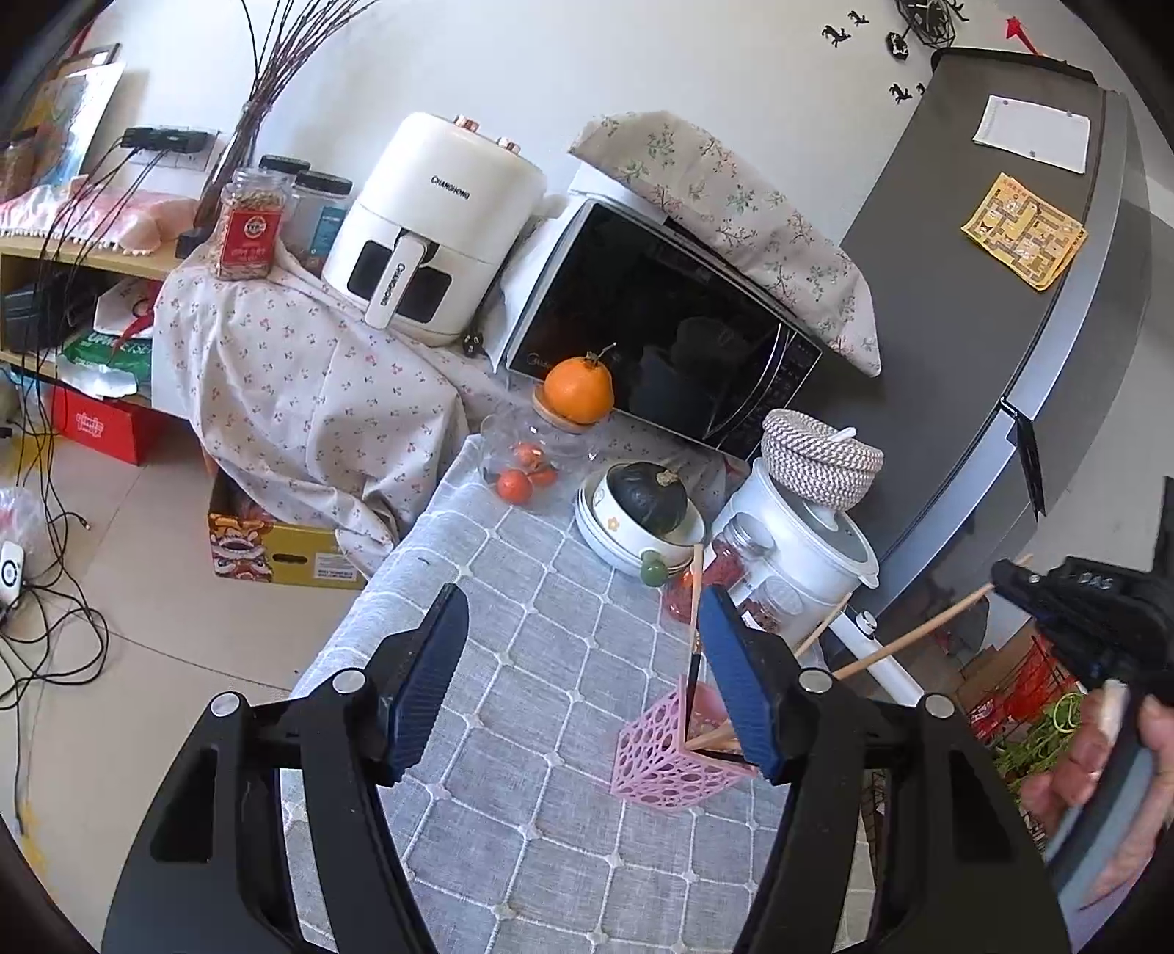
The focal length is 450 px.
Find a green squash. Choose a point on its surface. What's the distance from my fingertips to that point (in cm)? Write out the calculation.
Where the fingertips would meet: at (585, 597), depth: about 13.1 cm
Green squash: at (646, 488), depth: about 55.1 cm
Forward = object depth - fingertip depth = 55.1 - 13.1 = 42.0 cm
Right of the fingertips: about 7.3 cm
Down from the fingertips: about -2.4 cm
Total distance = sqrt(forward^2 + right^2 + down^2) = sqrt(42.0^2 + 7.3^2 + (-2.4)^2) = 42.7 cm
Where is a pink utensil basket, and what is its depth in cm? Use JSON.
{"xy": [658, 773], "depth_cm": 28.3}
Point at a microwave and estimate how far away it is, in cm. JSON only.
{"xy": [703, 352], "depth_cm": 62.0}
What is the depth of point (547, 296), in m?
0.517
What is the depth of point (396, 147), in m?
0.423
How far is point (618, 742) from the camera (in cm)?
35.7
